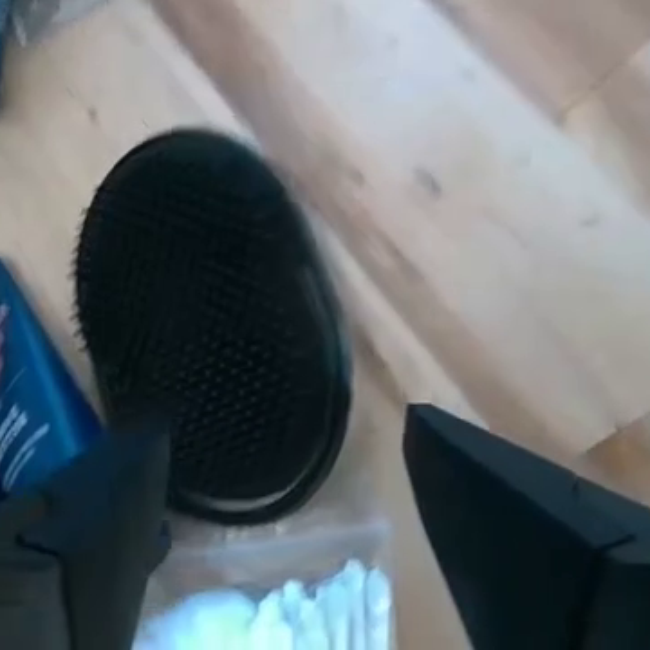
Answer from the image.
Operator: I need to point straight at the round black brush. How much left/right, how much up/down, in metres? Digits only. Count right and up as positive.
Robot: [-0.019, 0.011]
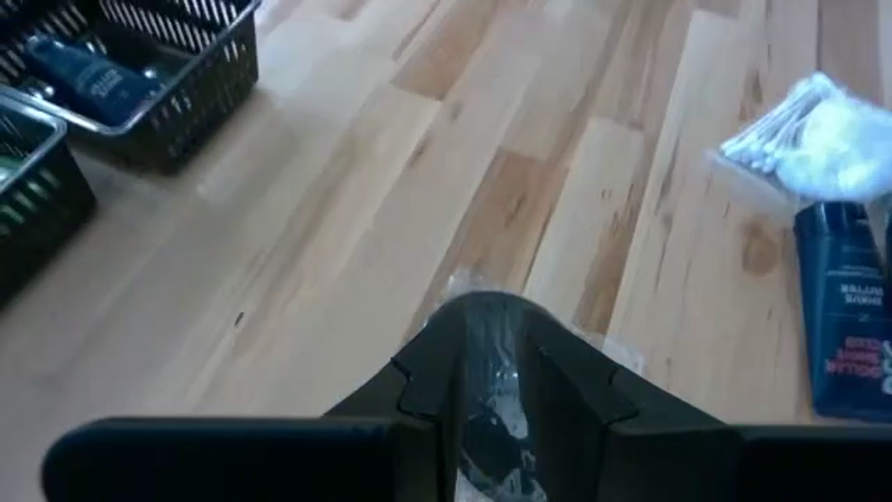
Operator: I need to point straight at the black slatted basket located at (48, 201). How much left/right, how much up/down, in metres? Digits only. Use signs: + is right and up.
Robot: [-0.193, 0.009]
